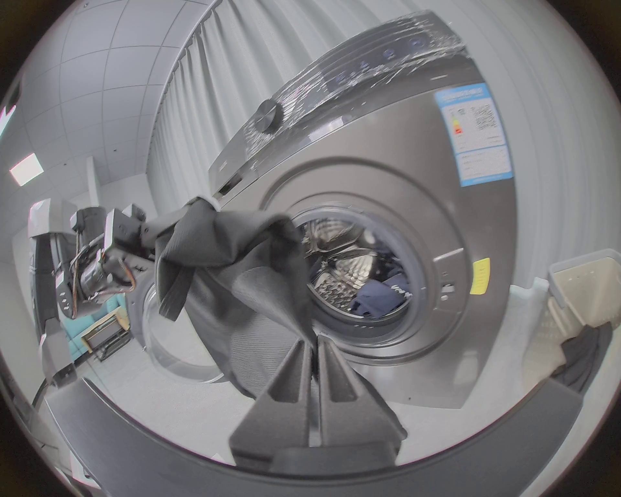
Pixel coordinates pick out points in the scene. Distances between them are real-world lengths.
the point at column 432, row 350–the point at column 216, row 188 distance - 61 cm.
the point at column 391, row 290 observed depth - 45 cm.
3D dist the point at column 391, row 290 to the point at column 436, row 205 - 33 cm.
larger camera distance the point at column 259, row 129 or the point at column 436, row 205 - The point at column 259, row 129.
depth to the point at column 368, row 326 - 39 cm.
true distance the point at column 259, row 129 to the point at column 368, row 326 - 48 cm.
